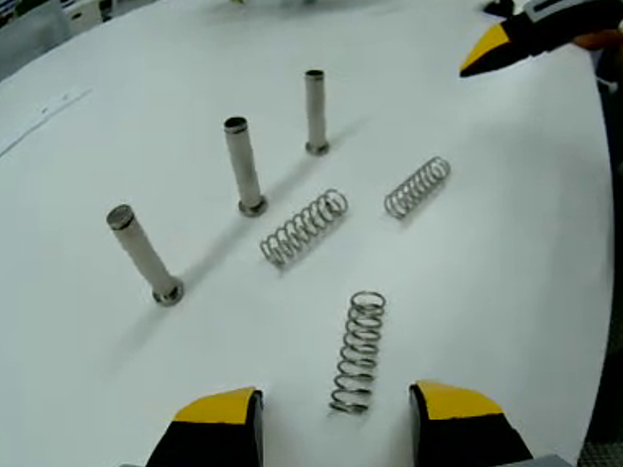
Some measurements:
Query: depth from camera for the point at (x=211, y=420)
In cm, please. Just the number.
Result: 8.8
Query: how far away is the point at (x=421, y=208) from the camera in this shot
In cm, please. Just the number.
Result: 20.0
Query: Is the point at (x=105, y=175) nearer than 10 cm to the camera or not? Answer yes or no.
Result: No.
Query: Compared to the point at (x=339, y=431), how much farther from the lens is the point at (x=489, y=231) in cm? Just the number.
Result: 6.4
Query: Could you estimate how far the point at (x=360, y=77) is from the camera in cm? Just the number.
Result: 32.4
